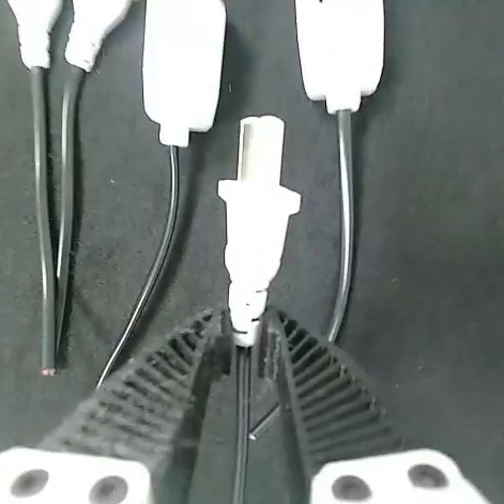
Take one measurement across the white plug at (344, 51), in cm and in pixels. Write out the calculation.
Real size: about 2.9 cm
Opposite edges: (300, 51), (383, 51)
Apparent size = 383 - 300 = 83 px
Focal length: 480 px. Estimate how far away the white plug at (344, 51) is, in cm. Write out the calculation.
Distance from the camera = focal length * real size / apparent size = 480 * 2.9 / 83 = 16.8 cm
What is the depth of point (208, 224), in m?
0.19
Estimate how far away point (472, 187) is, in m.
0.18
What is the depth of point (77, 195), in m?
0.20
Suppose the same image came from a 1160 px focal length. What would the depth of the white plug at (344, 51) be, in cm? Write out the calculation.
Distance from the camera = focal length * real size / apparent size = 1160 * 2.9 / 83 = 40.5 cm
